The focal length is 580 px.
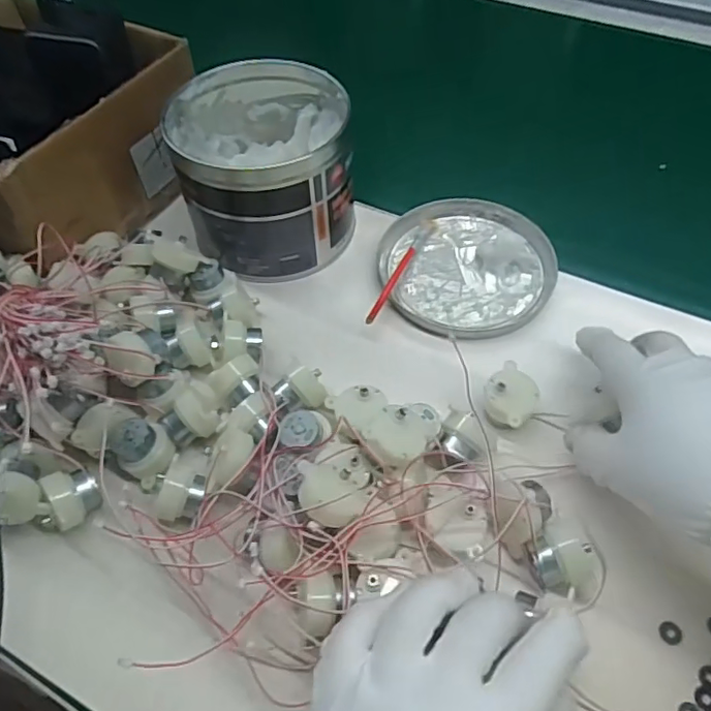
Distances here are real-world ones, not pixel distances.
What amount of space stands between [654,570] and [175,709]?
256 mm

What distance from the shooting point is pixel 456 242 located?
1.510ft

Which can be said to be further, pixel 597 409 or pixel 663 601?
pixel 597 409

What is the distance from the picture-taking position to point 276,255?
424 millimetres

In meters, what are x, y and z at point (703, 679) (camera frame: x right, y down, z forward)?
(0.170, 0.158, 0.282)

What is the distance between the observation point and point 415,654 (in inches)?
9.43

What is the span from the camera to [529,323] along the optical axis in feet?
1.365

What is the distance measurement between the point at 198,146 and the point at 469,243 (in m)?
0.225

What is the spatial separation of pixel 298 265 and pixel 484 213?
0.160 meters

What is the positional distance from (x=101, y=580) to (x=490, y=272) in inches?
12.93

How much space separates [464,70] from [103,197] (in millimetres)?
812

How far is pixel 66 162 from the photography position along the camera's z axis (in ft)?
1.277

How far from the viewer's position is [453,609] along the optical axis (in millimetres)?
252

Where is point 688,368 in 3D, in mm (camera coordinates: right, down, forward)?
(174, 7, 301)

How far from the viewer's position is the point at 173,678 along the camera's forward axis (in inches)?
11.39

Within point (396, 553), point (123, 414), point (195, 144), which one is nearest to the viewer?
point (396, 553)

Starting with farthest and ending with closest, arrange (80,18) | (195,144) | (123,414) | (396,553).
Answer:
(195,144) > (80,18) > (123,414) > (396,553)

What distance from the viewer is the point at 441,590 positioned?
25.9cm

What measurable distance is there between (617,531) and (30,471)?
0.330 meters

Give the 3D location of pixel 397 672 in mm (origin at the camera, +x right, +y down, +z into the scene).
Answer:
(17, 129, 236)

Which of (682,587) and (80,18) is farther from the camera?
(80,18)

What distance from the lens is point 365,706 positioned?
22.9 cm

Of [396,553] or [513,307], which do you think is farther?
[513,307]
